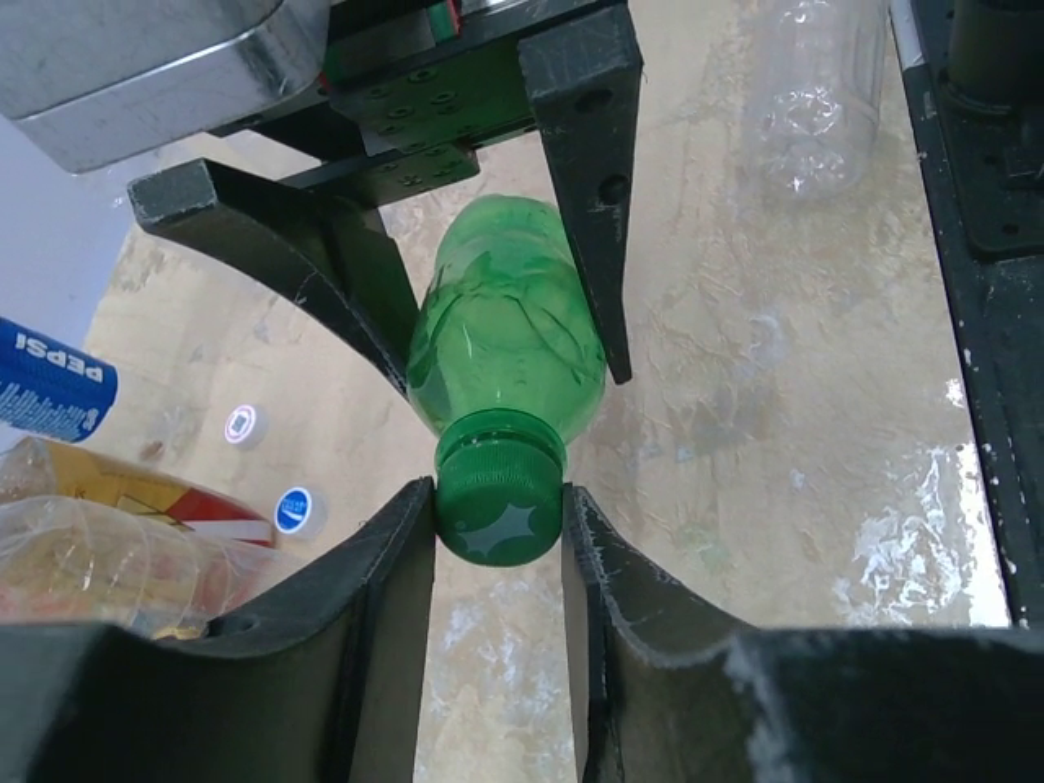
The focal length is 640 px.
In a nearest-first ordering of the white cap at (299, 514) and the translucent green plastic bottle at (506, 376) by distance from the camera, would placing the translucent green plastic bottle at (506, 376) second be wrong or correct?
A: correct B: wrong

B

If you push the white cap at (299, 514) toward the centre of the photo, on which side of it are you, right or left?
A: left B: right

A

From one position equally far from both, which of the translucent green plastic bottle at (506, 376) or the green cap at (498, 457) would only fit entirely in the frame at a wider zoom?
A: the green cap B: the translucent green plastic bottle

B

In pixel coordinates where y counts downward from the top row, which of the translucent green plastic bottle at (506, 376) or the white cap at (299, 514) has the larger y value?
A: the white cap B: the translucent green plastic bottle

A

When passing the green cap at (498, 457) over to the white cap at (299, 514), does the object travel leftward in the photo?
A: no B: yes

B

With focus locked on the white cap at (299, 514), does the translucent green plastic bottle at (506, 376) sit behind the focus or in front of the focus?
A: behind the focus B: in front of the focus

B

